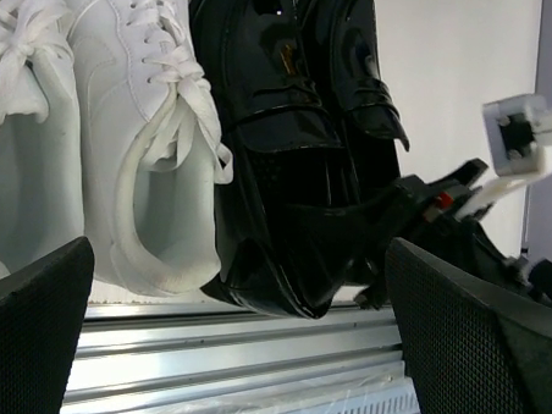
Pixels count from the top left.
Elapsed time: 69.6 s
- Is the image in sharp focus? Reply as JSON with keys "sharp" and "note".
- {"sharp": false, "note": "somewhat soft, especially toward the right side"}
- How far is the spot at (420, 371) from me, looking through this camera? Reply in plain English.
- In camera coordinates, the spot at (420, 371) has a depth of 0.126 m.
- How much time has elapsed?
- The elapsed time is 69.6 s.
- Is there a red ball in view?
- No, there isn't one.
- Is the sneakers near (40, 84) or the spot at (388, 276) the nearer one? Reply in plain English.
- In this photo, of the sneakers near (40, 84) and the spot at (388, 276), the one closer to the camera is the spot at (388, 276).
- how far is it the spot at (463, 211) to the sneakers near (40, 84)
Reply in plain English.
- Measured point to point, the spot at (463, 211) and the sneakers near (40, 84) are 0.231 m apart.
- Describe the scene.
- A pair of white lace-up shoes sits beside a pair of shiny black shoes on a pale surface. Dark gripper fingers reach in from the lower corners, and a black and white mechanical-looking object is at the right. Silvery metal rails run along the bottom.
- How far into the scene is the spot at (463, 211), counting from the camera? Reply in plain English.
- The depth of the spot at (463, 211) is 0.280 m.
